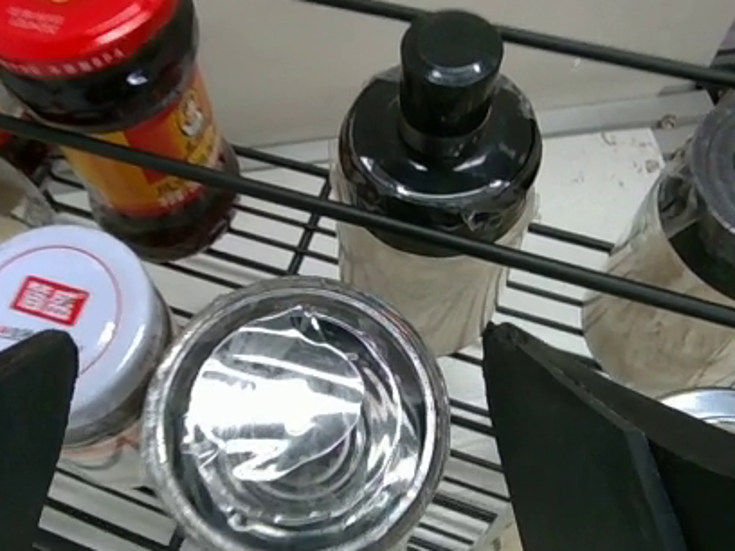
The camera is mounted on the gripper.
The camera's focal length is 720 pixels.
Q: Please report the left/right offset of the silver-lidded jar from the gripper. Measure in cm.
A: 0.4 right
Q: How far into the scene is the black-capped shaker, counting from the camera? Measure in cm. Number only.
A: 19.3
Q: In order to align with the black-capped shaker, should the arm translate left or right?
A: right
